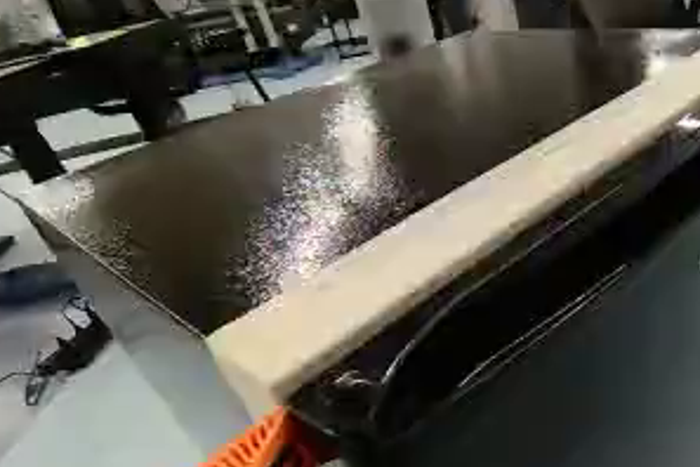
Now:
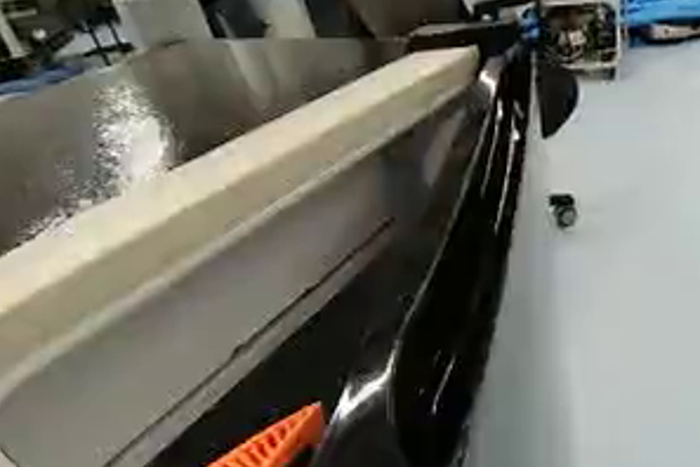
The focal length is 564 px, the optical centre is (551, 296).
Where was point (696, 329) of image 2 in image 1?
out of view
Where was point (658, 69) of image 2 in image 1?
out of view
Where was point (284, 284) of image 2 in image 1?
hidden
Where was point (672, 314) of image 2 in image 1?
out of view
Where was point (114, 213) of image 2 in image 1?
[488, 192]
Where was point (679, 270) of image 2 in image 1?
out of view
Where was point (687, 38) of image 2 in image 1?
out of view
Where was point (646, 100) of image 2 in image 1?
out of view
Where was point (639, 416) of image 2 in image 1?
out of view
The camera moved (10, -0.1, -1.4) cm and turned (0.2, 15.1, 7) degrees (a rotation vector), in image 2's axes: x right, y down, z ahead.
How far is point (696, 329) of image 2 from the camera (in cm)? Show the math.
Match in image 1: out of view, so can't triangulate
Estimated depth ≈ 136.4 cm
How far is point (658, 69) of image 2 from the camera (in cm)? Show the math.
Match in image 1: out of view, so can't triangulate
Estimated depth ≈ 311.5 cm
